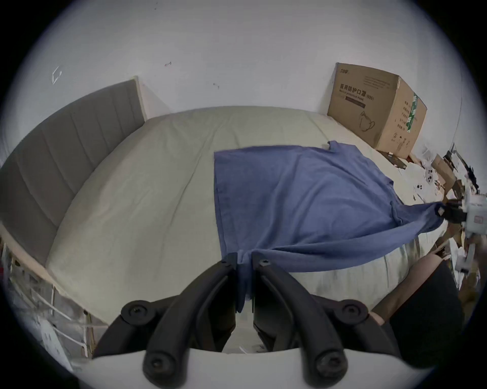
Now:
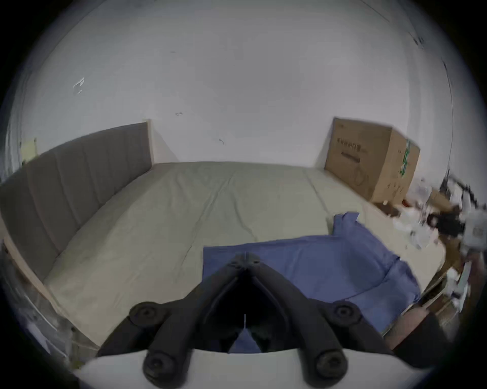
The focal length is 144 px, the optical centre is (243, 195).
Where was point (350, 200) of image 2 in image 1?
[356, 143]
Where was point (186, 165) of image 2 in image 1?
[181, 114]
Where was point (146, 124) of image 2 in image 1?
[134, 81]
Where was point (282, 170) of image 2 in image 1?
[283, 111]
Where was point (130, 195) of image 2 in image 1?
[124, 149]
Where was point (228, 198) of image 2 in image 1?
[227, 134]
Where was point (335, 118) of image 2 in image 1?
[337, 64]
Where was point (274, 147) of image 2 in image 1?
[273, 88]
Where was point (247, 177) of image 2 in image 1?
[246, 116]
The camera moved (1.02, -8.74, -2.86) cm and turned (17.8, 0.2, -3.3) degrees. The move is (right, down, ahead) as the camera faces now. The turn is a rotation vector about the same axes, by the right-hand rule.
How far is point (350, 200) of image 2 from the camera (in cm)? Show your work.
In image 1: (356, 143)
Lens distortion: too large to triangulate
Depth by eye: about 71.1 cm
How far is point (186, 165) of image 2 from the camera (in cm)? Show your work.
In image 1: (181, 114)
Lens distortion: too large to triangulate
Depth by eye: about 102.2 cm
